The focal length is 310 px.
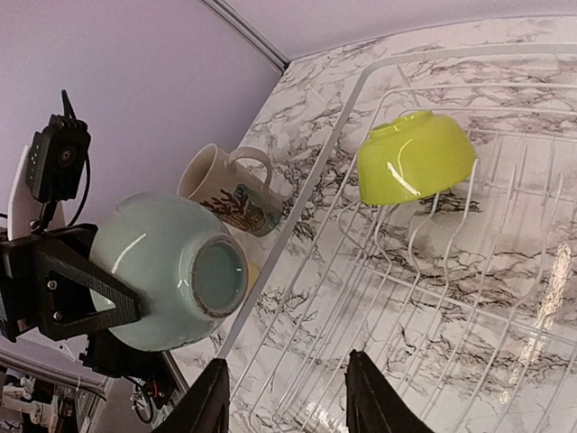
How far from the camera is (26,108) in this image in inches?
18.48

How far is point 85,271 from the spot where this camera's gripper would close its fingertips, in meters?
0.12

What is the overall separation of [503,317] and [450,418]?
0.303 feet

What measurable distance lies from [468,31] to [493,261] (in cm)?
35.7

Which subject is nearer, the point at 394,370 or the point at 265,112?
the point at 394,370

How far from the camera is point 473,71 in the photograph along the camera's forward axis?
322mm

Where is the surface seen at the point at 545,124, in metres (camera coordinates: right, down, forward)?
(0.272, -0.093, 0.229)

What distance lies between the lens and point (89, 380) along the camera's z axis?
63.4 cm

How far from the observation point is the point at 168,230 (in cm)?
16.4

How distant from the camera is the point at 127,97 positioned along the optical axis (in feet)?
1.98

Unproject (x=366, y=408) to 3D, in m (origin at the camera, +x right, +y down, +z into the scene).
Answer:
(0.022, 0.051, 0.069)

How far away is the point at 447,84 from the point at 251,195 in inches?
12.15

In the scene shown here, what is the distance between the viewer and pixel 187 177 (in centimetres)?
44.4

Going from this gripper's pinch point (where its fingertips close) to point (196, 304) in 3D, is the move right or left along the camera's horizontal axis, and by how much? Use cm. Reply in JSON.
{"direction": "left", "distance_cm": 4.7}

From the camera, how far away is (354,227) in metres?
0.36

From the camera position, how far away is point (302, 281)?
377 mm

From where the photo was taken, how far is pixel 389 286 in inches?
11.50

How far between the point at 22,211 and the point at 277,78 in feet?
2.55

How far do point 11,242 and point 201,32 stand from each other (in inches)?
27.79

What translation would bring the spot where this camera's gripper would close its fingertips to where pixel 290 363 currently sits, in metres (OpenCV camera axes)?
(0.010, 0.118, 0.235)

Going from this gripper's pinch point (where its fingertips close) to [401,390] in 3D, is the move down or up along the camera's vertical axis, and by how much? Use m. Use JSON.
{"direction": "down", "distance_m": 0.104}

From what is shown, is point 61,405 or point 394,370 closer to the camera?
point 394,370

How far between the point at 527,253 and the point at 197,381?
26.7 centimetres

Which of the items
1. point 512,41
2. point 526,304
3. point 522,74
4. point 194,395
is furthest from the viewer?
point 512,41

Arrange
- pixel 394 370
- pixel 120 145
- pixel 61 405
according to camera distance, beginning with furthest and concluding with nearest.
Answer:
pixel 61 405 > pixel 120 145 > pixel 394 370

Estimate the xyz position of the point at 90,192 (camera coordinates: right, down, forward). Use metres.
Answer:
(-0.416, -0.047, 0.592)

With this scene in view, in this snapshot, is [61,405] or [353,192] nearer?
[353,192]
